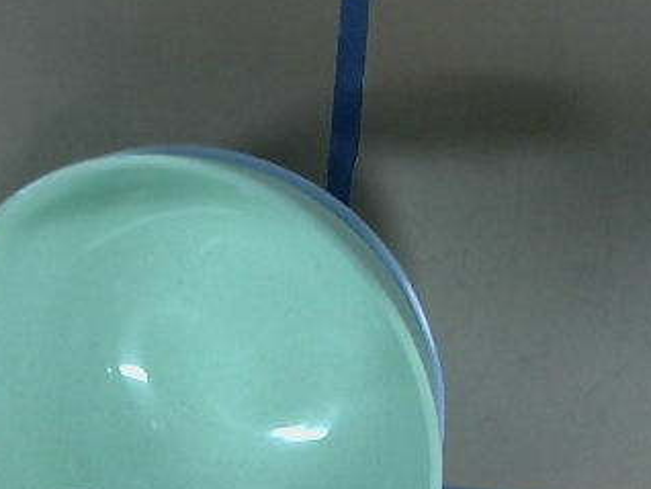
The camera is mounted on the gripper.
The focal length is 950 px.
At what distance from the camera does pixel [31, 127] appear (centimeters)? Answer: 33.3
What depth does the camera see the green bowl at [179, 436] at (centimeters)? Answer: 33.7
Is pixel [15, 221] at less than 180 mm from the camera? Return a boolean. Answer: false
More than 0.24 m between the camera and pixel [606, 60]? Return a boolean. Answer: true
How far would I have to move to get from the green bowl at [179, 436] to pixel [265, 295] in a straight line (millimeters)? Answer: 58
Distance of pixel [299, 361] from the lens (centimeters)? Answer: 33.2
